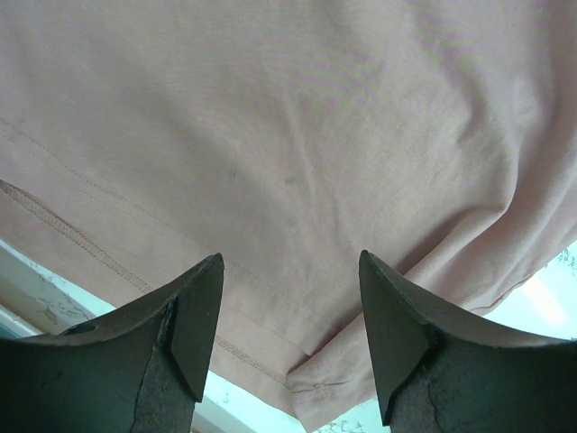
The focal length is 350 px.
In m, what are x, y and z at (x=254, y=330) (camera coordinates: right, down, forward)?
(-0.026, 0.074, 0.232)

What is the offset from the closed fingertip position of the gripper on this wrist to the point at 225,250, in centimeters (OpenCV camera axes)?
(-3.9, 0.1, 6.2)

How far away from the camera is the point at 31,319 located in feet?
0.699

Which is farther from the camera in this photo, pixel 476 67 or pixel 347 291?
pixel 347 291

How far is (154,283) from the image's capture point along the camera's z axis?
8.43 inches

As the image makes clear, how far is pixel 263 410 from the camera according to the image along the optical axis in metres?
0.255

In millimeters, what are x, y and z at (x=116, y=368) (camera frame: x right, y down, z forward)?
(-31, 26, 60)

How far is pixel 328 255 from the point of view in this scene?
0.718ft

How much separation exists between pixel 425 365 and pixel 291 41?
0.529 ft

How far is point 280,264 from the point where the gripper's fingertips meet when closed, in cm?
7.0

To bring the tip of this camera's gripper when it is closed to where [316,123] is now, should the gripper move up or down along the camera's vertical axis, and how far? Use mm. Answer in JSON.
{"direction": "up", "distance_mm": 70}

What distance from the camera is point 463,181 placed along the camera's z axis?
0.211 metres

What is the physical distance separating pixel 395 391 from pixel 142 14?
0.190 m

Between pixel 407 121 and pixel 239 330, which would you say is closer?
pixel 407 121

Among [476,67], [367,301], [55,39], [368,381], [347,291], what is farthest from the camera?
[368,381]

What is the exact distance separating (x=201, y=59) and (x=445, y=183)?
15.3 centimetres

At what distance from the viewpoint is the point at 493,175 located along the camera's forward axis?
0.212 meters

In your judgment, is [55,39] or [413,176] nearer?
[55,39]

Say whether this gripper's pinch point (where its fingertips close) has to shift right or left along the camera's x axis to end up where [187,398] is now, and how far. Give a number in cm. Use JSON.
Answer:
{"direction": "left", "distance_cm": 2.8}

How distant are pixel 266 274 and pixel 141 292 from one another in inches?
3.04

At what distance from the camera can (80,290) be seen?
21.1 cm

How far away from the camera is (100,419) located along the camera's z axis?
0.199 feet

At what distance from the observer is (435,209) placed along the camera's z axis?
21.6 centimetres

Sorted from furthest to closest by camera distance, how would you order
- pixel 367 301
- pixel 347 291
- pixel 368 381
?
1. pixel 368 381
2. pixel 347 291
3. pixel 367 301

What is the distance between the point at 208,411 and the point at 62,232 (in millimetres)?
157

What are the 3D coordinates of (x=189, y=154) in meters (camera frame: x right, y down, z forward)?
(-0.056, -0.034, 0.190)

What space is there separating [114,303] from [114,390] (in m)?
0.176
